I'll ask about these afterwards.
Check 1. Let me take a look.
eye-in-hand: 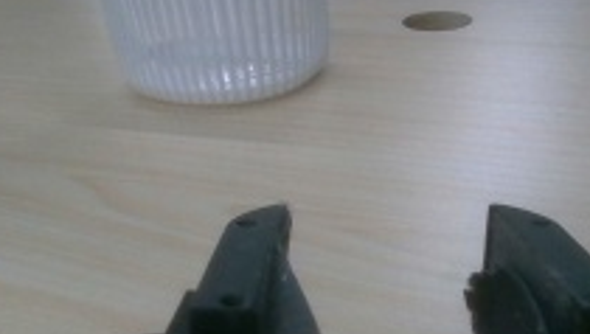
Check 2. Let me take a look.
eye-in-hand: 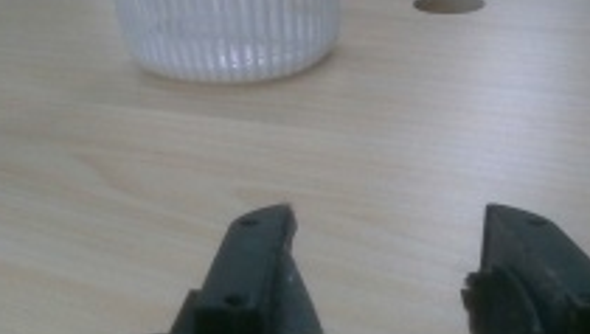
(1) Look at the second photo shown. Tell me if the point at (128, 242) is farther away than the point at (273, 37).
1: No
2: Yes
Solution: 1
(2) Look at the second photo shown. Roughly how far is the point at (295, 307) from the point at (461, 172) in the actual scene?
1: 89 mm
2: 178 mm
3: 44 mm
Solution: 2
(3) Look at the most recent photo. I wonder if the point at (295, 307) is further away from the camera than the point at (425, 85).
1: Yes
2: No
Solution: 2
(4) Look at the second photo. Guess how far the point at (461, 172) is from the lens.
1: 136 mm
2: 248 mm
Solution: 2
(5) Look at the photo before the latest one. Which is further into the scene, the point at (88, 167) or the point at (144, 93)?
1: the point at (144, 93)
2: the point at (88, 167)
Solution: 1
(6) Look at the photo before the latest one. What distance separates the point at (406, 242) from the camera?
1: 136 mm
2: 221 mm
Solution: 2
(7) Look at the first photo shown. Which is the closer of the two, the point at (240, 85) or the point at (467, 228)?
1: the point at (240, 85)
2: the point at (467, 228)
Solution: 2
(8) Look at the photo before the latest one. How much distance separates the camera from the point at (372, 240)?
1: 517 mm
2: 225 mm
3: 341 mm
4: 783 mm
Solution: 2
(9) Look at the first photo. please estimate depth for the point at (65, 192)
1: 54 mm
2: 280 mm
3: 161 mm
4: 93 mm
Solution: 2
